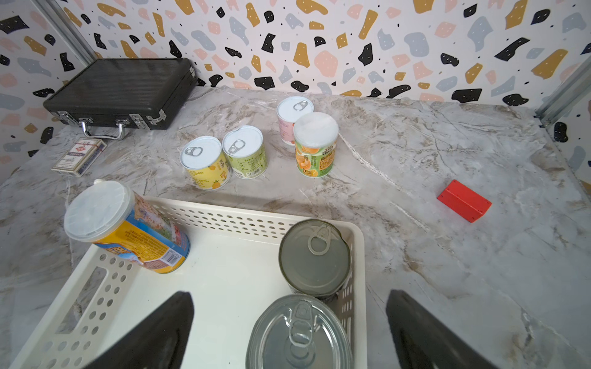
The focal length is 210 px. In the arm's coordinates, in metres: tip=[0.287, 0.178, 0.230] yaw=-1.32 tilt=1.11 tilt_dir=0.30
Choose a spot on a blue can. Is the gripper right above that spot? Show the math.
Blue can: at (297, 335)
Spot straight below the gripper: (305, 324)
Gap right in the picture ~ -0.006 m
Gap up in the picture ~ -0.008 m
Picture right, in the arm's axes = (cos(yaw), sin(yaw)) = (cos(-1.32), sin(-1.32)) = (0.248, -0.969)
Picture up, in the arm's axes = (-sin(yaw), cos(yaw)) = (0.969, 0.248)
Move = gap right * picture right + gap up * picture up = -0.006 * (0.248, -0.969) + (-0.008) * (0.969, 0.248) = (-0.009, 0.004) m
Target = tip + move = (0.287, 0.178) + (-0.009, 0.004) = (0.278, 0.182) m
Distance to move = sqrt((-0.009)**2 + 0.004**2) = 0.010 m
Lined up (within 0.02 m)? 0.010 < 0.02, so yes
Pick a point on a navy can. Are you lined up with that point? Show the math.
Navy can: at (315, 255)
Spot straight below the gripper: (305, 324)
Gap right in the picture ~ 0.013 m
Gap up in the picture ~ 0.055 m
Picture right, in the arm's axes = (cos(yaw), sin(yaw)) = (cos(-1.32), sin(-1.32)) = (0.248, -0.969)
Picture up, in the arm's axes = (-sin(yaw), cos(yaw)) = (0.969, 0.248)
Move = gap right * picture right + gap up * picture up = 0.013 * (0.248, -0.969) + 0.055 * (0.969, 0.248) = (0.057, 0.001) m
Target = tip + move = (0.287, 0.178) + (0.057, 0.001) = (0.344, 0.179) m
Distance to move = sqrt(0.057**2 + 0.001**2) = 0.057 m
Lined up (within 0.02 m)? 0.057 >= 0.02, so no
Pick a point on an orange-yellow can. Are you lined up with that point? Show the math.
Orange-yellow can: at (128, 230)
Spot straight below the gripper: (305, 324)
Gap right in the picture ~ -0.193 m
Gap up in the picture ~ 0.081 m
Picture right, in the arm's axes = (cos(yaw), sin(yaw)) = (cos(-1.32), sin(-1.32)) = (0.248, -0.969)
Picture up, in the arm's axes = (-sin(yaw), cos(yaw)) = (0.969, 0.248)
Move = gap right * picture right + gap up * picture up = -0.193 * (0.248, -0.969) + 0.081 * (0.969, 0.248) = (0.031, 0.207) m
Target = tip + move = (0.287, 0.178) + (0.031, 0.207) = (0.318, 0.385) m
Distance to move = sqrt(0.031**2 + 0.207**2) = 0.209 m
Lined up (within 0.02 m)? 0.209 >= 0.02, so no
